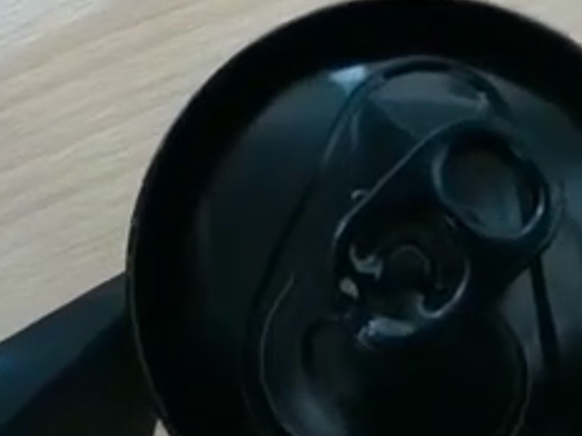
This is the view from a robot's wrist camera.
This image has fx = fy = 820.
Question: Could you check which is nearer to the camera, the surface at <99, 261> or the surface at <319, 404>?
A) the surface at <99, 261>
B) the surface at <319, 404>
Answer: B

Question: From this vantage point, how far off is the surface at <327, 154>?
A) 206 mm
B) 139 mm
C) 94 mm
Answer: C

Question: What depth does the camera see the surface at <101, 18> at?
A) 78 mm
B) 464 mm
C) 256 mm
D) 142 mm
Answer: C

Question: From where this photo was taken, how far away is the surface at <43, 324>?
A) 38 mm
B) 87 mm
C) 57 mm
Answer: B

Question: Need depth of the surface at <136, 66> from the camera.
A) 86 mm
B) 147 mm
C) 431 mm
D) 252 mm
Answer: D

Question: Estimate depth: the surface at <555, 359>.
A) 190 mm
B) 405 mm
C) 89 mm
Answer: C

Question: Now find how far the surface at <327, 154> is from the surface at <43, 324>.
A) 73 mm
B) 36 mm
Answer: B

